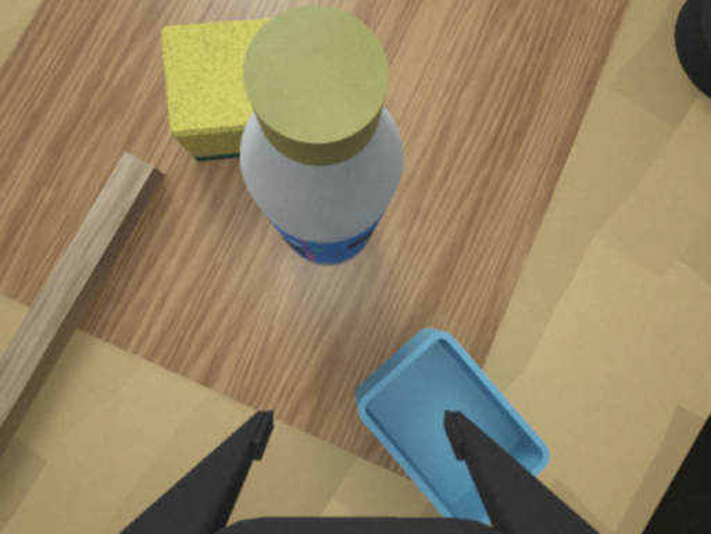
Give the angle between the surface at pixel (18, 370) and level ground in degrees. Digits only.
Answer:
0
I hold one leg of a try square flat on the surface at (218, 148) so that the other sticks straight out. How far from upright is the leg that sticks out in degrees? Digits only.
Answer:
89
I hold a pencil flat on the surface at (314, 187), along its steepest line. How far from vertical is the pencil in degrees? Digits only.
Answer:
25
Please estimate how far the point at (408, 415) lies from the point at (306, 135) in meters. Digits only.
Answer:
0.175
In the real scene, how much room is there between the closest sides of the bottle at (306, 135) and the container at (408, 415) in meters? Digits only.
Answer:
0.056
